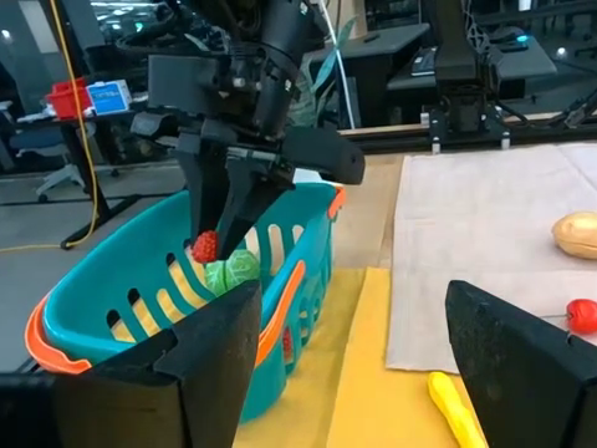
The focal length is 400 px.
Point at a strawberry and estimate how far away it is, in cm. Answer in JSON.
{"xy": [207, 244], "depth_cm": 30.4}
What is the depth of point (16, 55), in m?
3.330
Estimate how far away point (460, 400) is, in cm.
25.0
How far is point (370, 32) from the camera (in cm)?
122.3
